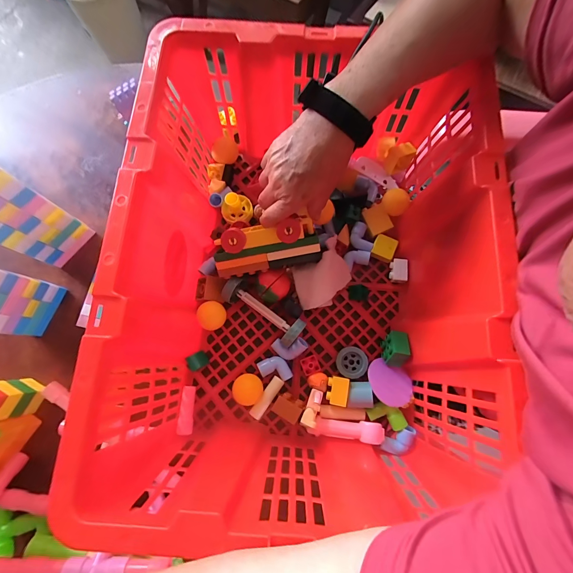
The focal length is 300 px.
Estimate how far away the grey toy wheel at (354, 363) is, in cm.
37.1
